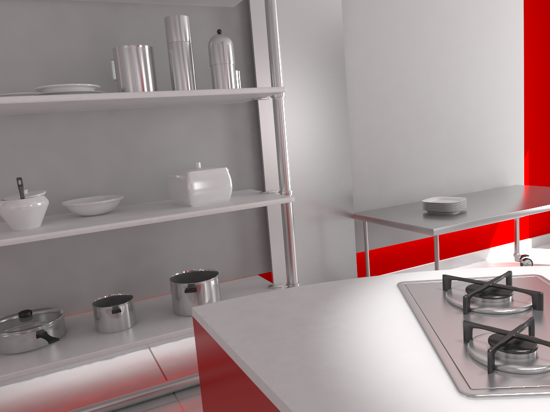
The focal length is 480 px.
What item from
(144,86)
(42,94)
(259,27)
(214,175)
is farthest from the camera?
(259,27)

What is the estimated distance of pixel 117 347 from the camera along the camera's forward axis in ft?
6.43

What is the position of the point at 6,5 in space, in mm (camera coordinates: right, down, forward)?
(-1218, -913, 2163)

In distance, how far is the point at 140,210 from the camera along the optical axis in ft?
7.24

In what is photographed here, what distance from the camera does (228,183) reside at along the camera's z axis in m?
2.27

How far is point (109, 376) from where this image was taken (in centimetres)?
258

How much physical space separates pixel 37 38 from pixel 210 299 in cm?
147

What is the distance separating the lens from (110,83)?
7.84 feet

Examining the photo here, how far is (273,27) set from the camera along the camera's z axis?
2.37 metres

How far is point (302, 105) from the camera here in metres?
2.79

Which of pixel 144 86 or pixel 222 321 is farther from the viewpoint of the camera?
pixel 144 86

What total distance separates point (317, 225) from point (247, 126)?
0.74 metres

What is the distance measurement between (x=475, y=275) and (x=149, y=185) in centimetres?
186

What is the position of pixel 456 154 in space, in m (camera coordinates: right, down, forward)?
(1.32, -0.37, 3.46)

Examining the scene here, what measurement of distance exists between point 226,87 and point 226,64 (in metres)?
0.10

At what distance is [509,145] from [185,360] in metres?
2.87

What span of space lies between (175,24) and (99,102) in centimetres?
47

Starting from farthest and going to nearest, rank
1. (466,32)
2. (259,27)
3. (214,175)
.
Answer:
1. (466,32)
2. (259,27)
3. (214,175)

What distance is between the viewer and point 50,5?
88.1 inches

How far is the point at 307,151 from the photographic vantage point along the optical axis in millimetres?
2840

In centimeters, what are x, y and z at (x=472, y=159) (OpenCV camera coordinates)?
(147, -35, 354)

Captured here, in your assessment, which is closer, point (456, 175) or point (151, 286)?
point (151, 286)

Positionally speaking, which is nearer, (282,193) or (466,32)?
(282,193)
